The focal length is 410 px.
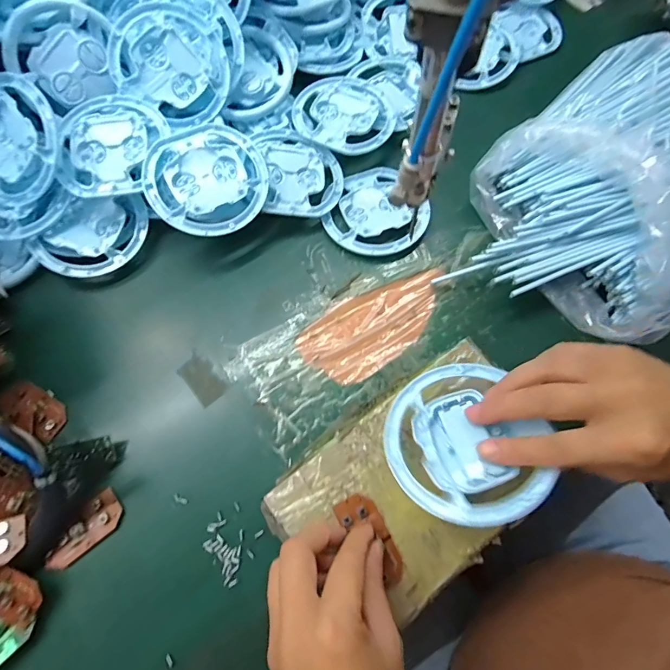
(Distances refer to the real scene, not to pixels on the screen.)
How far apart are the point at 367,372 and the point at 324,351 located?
0.134 feet

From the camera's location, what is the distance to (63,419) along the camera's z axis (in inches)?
13.13

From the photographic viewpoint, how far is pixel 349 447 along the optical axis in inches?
11.96

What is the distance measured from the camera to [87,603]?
1.053ft

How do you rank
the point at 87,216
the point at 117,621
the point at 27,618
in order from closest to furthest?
the point at 27,618, the point at 117,621, the point at 87,216

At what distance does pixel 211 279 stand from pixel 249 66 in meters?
0.224

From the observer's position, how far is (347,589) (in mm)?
217

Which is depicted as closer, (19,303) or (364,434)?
(364,434)

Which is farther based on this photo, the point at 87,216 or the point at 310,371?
the point at 87,216

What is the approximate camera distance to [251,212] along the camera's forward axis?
36.7 centimetres

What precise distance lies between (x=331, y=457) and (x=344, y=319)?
0.409ft

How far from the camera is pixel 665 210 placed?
1.013 feet

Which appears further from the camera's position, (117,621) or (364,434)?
(117,621)

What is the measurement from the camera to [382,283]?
381 mm

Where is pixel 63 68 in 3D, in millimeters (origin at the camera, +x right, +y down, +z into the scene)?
(-241, -237, 362)

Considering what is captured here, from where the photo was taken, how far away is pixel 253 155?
0.374 meters

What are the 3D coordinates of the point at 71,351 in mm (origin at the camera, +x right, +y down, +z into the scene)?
(-236, 15, 366)

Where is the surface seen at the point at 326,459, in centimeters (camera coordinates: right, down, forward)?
(-0.6, 9.2, 30.0)

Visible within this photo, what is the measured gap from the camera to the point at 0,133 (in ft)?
1.169

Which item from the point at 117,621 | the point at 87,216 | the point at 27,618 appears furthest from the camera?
the point at 87,216

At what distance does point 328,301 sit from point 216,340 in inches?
4.18

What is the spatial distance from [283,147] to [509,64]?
28.7 centimetres

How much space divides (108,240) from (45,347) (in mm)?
110
